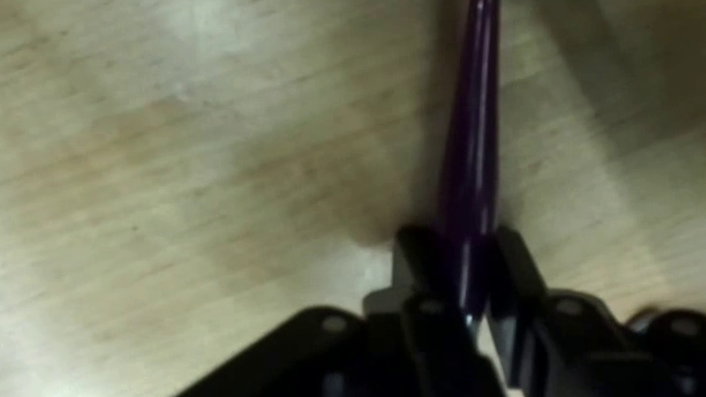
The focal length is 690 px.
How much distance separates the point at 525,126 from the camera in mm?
160

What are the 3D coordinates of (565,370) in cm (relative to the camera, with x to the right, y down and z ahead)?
(3.5, 2.8, 11.3)

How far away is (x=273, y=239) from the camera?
168mm

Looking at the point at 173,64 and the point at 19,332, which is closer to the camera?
the point at 173,64

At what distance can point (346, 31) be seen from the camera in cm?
15.3

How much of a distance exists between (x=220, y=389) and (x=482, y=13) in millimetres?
93

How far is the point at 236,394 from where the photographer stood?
0.100 m

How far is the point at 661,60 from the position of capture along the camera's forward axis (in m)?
0.155

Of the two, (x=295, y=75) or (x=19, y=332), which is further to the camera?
(x=19, y=332)

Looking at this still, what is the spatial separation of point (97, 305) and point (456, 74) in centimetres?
10.5

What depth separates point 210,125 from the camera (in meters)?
0.159

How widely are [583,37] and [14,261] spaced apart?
14.5cm

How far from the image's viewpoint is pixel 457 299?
155mm

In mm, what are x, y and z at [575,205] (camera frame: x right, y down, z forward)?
(53, 2, 166)

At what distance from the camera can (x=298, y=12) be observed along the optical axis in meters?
0.151

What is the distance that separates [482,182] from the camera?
6.03 inches

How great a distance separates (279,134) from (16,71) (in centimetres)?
6.1

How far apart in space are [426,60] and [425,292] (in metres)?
0.052

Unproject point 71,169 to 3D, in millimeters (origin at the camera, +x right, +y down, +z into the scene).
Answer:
(-67, -7, 162)

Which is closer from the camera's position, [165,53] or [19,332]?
[165,53]

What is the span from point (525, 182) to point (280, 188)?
58mm
